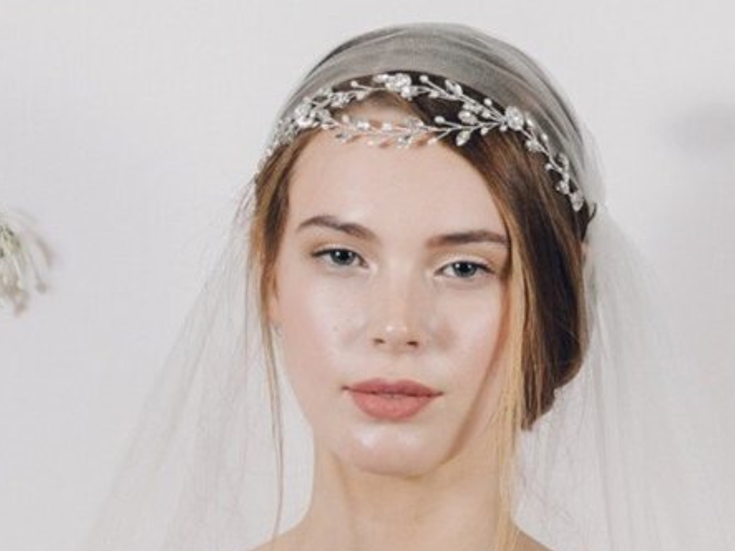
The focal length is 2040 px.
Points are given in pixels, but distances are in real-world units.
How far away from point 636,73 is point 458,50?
780mm

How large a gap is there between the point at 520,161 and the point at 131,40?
97 centimetres

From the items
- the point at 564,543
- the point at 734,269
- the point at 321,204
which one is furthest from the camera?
the point at 734,269

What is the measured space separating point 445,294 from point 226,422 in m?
0.34

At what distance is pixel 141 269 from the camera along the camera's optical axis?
265cm

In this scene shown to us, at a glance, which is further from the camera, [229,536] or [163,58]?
[163,58]

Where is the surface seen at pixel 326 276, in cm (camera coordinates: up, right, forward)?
(0, -4, 182)

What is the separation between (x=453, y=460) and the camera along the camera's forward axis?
188cm

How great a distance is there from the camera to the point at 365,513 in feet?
6.31

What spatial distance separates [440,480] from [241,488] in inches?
10.6

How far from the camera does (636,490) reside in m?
1.95

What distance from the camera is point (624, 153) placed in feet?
8.56

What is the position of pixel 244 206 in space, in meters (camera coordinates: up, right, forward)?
(0.07, -0.12, 2.03)

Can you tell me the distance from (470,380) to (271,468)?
1.17 ft

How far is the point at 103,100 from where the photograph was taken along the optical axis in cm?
267

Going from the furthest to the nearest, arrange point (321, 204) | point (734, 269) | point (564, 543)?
point (734, 269)
point (564, 543)
point (321, 204)

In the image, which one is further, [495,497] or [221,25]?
[221,25]

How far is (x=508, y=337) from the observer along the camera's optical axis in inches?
71.9

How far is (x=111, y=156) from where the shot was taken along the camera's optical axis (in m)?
2.67

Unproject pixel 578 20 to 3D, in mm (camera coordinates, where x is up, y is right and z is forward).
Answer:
(327, 271, 2635)

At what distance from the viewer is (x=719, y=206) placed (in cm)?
262

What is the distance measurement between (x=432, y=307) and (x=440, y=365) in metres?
0.05
